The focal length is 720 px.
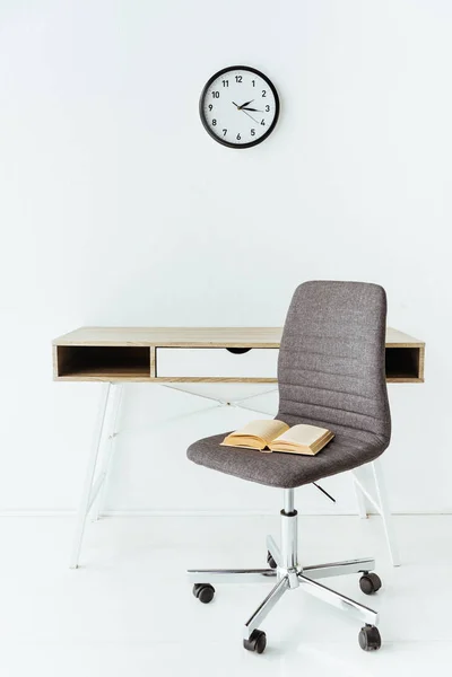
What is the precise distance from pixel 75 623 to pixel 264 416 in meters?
1.17

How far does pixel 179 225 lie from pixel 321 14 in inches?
37.6

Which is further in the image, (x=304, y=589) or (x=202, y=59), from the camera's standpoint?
(x=202, y=59)

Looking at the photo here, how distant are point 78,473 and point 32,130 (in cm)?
136

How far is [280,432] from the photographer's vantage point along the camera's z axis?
210cm

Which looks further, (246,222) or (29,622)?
(246,222)

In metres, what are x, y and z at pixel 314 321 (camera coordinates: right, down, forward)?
(0.28, -0.06, 2.25)

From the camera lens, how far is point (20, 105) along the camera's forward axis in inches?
108

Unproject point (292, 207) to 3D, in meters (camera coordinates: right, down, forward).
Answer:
(0.26, -0.51, 2.79)

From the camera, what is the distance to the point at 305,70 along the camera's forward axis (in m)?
2.72

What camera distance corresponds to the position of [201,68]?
8.95 feet

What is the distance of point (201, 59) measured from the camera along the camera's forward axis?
272cm

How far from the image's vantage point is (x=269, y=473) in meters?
1.83

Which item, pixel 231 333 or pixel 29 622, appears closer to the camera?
pixel 29 622

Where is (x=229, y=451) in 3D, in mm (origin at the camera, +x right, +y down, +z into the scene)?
(11, 316, 1995)

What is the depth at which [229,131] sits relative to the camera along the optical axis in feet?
9.00

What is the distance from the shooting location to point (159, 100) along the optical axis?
8.98 ft

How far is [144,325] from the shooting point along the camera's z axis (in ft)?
9.34

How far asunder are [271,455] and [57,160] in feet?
4.92

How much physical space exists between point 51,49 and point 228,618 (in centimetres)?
212

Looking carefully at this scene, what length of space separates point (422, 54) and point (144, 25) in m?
1.06
